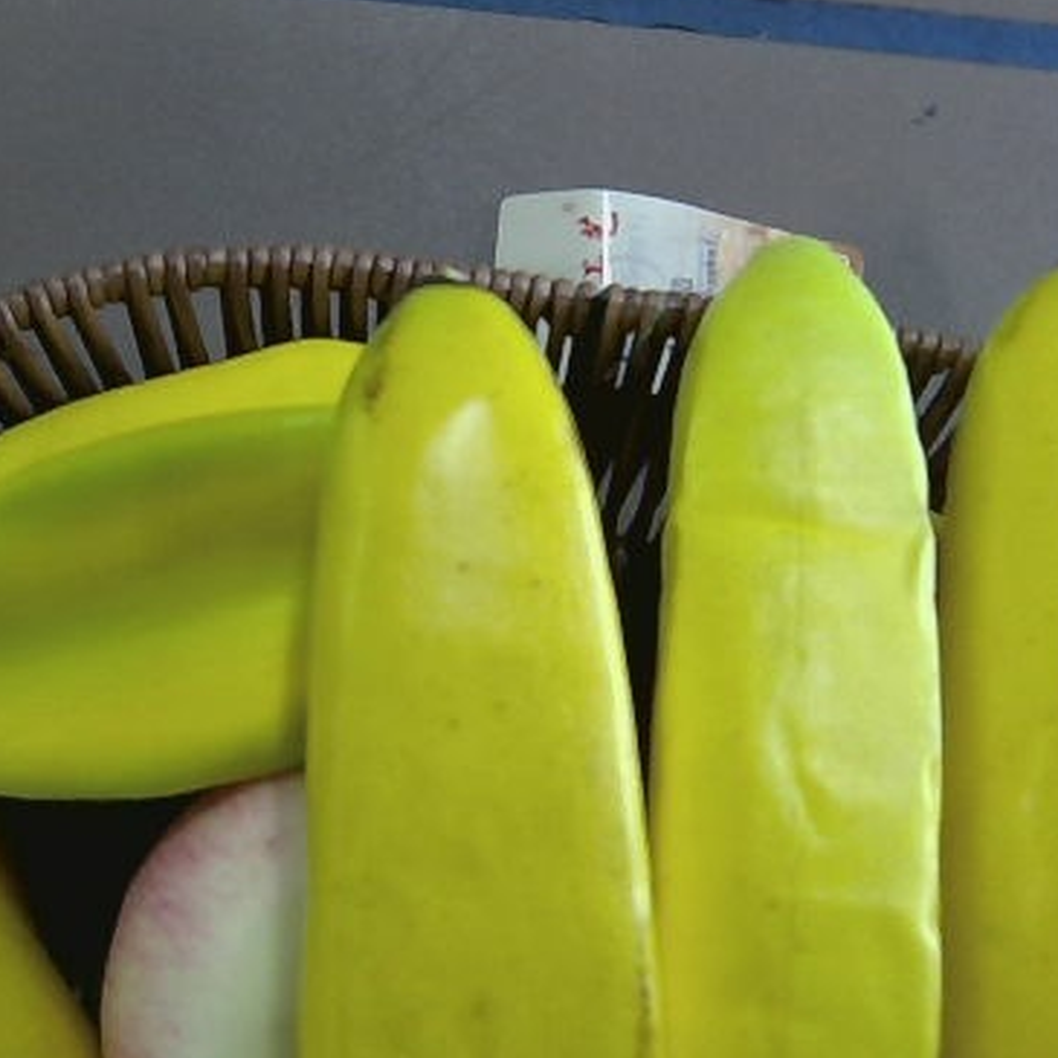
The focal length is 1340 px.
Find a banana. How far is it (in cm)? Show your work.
Position in the image: (479, 943)
Opposite edges: (309, 796), (639, 789)
Span in the image = sqrt((639 - 309)^2 + (796 - 789)^2) = 330 px
True span: about 3.5 cm
Distance from the camera = focal length * true span / span in the image = 1340 * 3.5 / 330 = 14.2 cm
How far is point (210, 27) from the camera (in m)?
0.267
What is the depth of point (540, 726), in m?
0.140
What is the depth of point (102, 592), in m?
0.183
